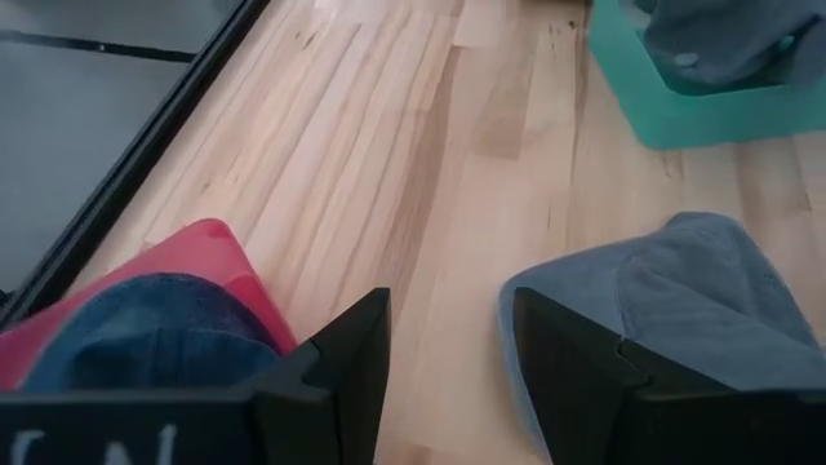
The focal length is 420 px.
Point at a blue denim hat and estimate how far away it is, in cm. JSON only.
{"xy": [164, 333], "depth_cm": 20.2}
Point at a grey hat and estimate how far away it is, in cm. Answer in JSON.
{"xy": [680, 288], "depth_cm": 26.2}
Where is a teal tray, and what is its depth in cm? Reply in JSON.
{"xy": [692, 116], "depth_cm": 33.5}
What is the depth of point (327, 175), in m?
0.380
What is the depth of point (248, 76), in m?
0.459
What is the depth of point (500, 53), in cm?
45.0
